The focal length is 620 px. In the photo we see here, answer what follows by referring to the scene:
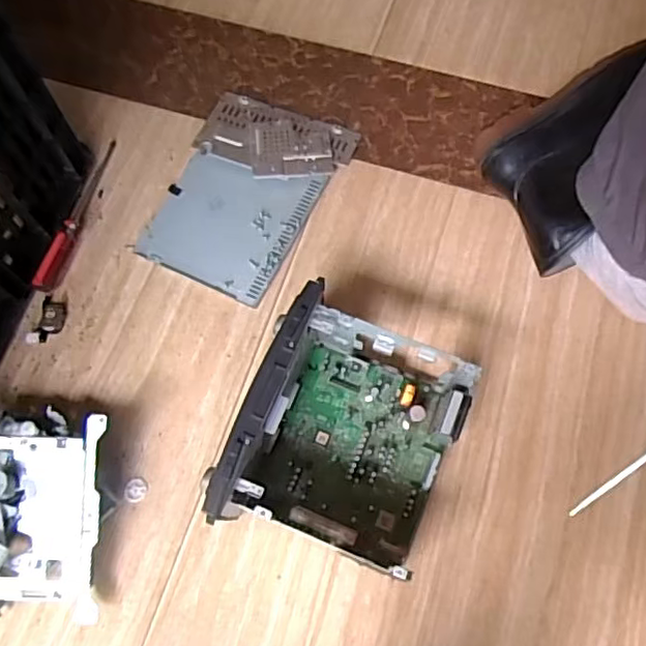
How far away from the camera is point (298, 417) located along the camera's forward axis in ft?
1.967

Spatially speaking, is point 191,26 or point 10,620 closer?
point 10,620

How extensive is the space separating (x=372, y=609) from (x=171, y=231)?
43.9cm

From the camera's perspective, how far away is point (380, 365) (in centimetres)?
59.8

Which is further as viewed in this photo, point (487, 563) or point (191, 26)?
point (191, 26)

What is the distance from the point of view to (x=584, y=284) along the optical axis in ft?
2.138

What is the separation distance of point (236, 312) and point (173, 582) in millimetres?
267

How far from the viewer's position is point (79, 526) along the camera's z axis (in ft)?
1.805

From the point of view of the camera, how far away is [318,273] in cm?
67.2

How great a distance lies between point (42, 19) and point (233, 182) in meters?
0.337

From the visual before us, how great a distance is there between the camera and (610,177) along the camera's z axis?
1.809 feet

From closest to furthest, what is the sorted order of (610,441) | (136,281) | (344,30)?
1. (610,441)
2. (136,281)
3. (344,30)

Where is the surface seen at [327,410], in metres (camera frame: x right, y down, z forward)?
(0.005, 0.085, 0.603)

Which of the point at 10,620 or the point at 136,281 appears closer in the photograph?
the point at 10,620

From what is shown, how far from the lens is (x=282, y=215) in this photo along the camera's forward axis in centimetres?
69.5

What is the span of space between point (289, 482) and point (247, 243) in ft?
0.872

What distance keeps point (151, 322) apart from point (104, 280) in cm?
7.5

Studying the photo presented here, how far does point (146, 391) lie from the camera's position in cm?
63.4

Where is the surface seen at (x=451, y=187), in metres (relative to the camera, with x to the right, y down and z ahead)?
(0.145, -0.152, 0.704)

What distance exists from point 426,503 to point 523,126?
39.5 centimetres

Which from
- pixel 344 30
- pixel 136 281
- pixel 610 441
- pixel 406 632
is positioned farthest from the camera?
pixel 344 30

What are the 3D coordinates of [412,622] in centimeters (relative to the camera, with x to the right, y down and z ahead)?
(7.9, 26.3, 54.8)

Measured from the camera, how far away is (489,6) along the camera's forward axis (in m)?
0.800
